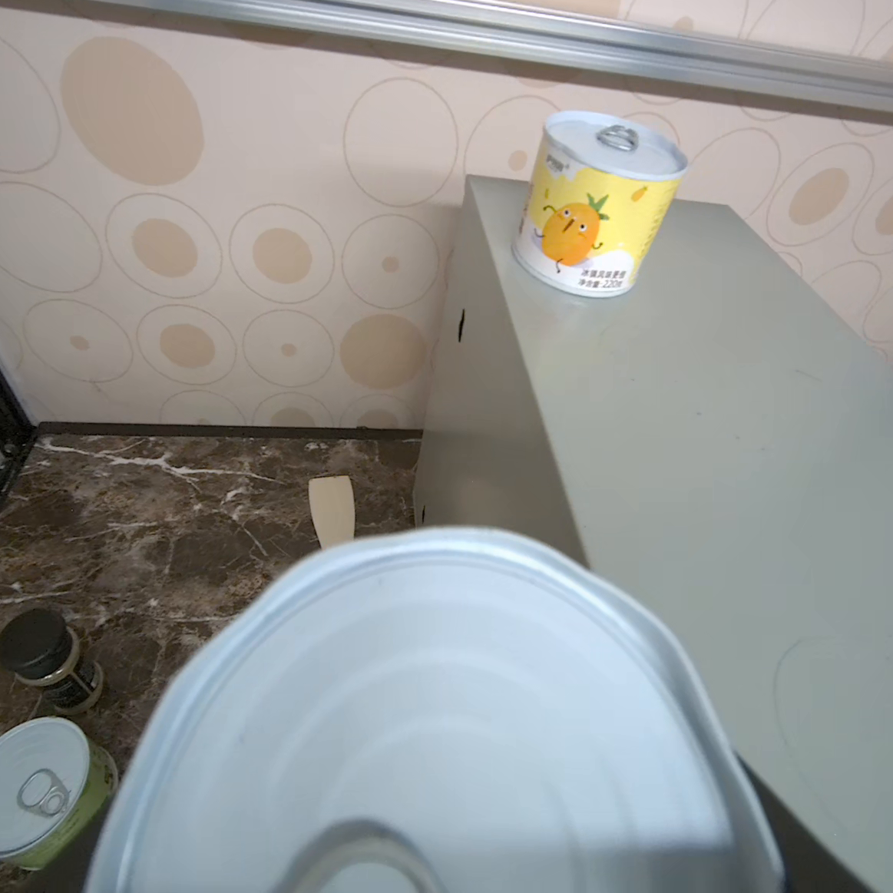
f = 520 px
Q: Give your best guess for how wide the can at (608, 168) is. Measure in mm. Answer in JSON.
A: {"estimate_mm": 67}
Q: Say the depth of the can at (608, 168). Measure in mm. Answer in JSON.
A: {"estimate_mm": 238}
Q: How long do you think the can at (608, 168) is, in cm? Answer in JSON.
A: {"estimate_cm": 9.4}
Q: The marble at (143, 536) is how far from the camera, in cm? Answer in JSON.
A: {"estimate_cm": 53.5}
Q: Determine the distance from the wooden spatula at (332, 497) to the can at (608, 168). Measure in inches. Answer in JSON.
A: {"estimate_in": 17.7}
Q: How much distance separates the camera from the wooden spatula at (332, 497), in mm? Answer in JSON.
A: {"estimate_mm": 596}
